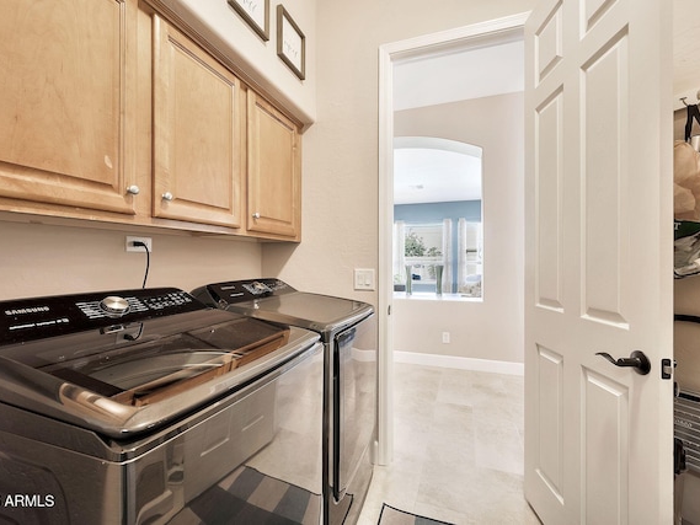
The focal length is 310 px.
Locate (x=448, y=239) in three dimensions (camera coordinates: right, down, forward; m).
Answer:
(2.04, -0.48, 6.42)

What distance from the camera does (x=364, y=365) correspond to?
4.82 feet

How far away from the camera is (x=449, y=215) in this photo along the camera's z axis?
6500 mm

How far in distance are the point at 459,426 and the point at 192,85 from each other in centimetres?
250

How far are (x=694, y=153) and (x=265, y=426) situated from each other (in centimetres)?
154

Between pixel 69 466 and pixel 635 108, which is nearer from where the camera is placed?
pixel 69 466

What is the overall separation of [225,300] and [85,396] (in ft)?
3.08

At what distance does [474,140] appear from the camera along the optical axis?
10.1 ft

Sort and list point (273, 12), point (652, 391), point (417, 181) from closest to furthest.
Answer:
1. point (652, 391)
2. point (273, 12)
3. point (417, 181)

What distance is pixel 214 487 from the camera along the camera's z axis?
0.60 m

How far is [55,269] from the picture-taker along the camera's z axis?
3.49ft

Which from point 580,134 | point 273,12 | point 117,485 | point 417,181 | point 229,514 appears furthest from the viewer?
point 417,181

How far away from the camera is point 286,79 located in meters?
1.63

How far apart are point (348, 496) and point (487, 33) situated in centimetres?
228

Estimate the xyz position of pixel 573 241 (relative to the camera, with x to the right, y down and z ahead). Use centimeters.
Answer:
(84, -8, 115)

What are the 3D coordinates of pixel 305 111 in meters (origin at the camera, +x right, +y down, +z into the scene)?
(-0.25, -0.87, 1.82)

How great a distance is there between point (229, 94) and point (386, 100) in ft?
2.87

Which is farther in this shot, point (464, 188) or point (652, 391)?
point (464, 188)

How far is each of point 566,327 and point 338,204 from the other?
129cm

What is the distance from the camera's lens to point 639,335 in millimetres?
883

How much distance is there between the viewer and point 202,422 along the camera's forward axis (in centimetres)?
57

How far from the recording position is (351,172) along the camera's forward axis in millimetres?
1854

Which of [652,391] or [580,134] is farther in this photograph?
[580,134]
